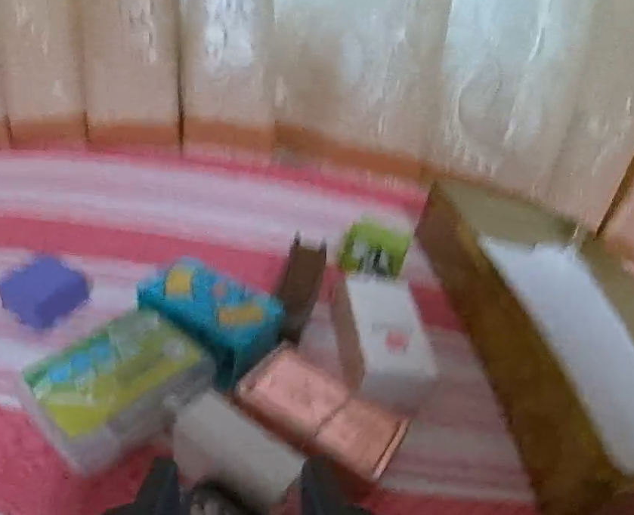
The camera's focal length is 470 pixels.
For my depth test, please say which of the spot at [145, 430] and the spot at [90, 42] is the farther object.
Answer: spot at [90, 42]
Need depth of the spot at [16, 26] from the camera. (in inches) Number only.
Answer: 13.6
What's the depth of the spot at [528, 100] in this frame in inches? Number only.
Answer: 17.0
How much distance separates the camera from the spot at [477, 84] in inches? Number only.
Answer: 17.1
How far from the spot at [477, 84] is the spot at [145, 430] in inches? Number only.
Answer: 17.2
